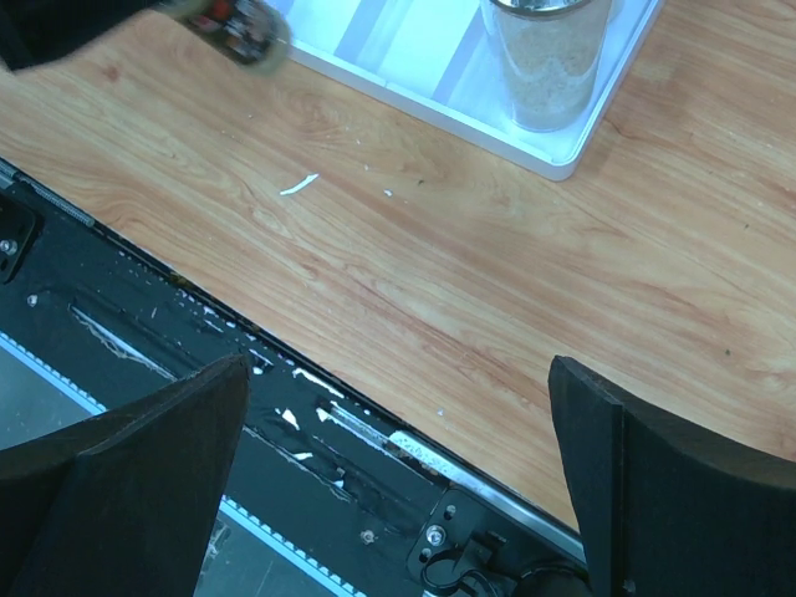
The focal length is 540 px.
1. From this vantage point, how far off is the white tray @ <402, 49>? I need it in cm. Roughly is fine.
Estimated at 39 cm.
2. Is the gripper lined up with the white tray @ <402, 49> to within 3 cm?
No.
